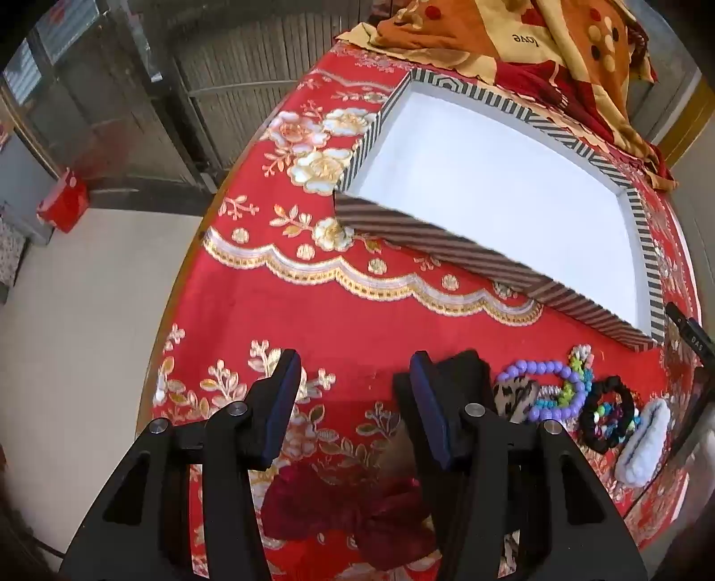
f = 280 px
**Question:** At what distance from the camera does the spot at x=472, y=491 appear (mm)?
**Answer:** It's roughly 48 millimeters from the lens.

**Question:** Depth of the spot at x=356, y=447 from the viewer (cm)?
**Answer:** Depth: 14.6 centimeters.

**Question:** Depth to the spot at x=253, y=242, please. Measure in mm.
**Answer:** The depth is 186 millimeters.

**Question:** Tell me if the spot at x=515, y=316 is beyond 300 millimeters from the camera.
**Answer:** No.

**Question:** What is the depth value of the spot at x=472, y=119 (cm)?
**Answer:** I'd say 24.6 centimeters.

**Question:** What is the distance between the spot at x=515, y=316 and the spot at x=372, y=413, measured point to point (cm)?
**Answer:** I get 12.0 centimeters.

